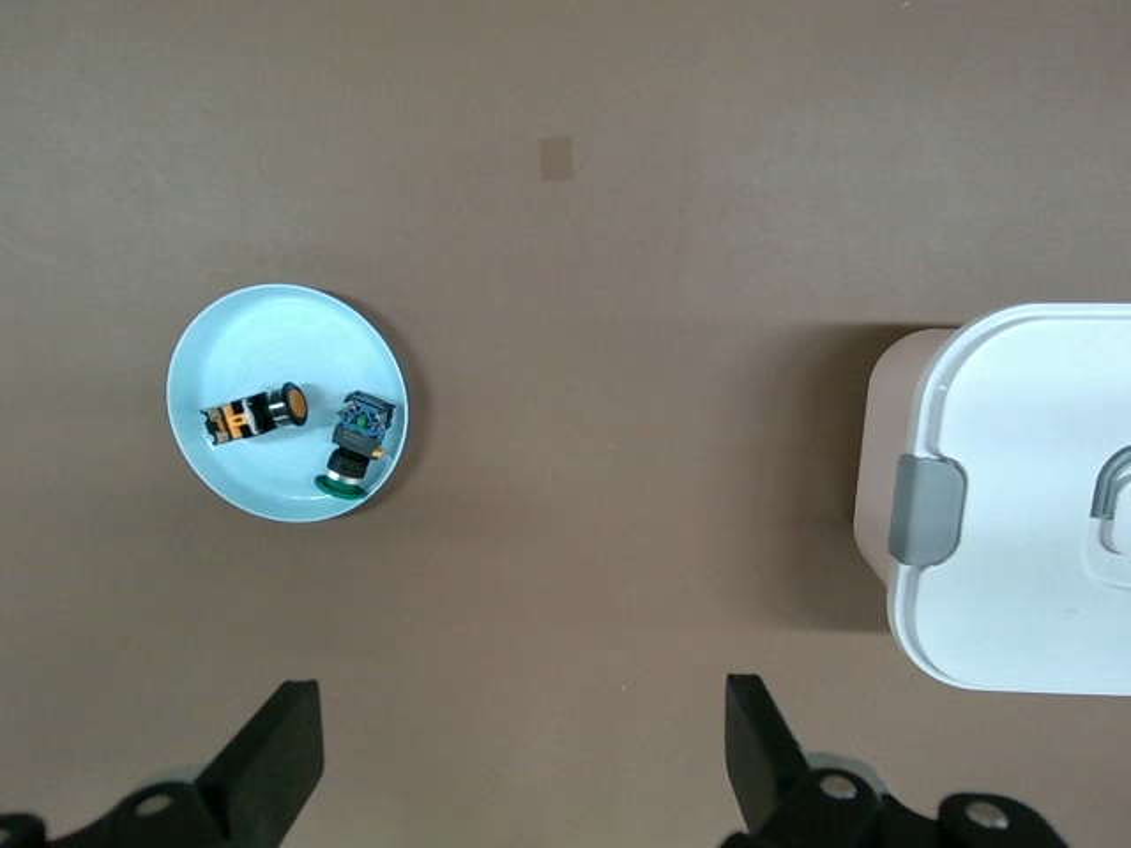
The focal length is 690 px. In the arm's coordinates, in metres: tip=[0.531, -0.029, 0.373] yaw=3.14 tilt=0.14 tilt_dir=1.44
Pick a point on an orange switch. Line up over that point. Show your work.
Orange switch: at (255, 414)
Where the gripper would land: (566, 401)
Offset right in the picture ~ -0.229 m
Offset up in the picture ~ 0.002 m
Picture right, in the arm's axes = (cos(yaw), sin(yaw)) = (cos(3.14), sin(3.14)) = (-1.000, 0.002)
Picture up, in the arm's axes = (-sin(yaw), cos(yaw)) = (-0.002, -1.000)
Move = offset right * picture right + offset up * picture up = -0.229 * (-1.000, 0.002) + 0.002 * (-0.002, -1.000) = (0.229, -0.002) m
Goal = tip + move = (0.531, -0.029) + (0.229, -0.002) = (0.760, -0.031) m
Length of the move = sqrt(0.229**2 + (-0.002)**2) = 0.229 m
Lined up to begin with (within 0.02 m)? 0.229 >= 0.02, so no
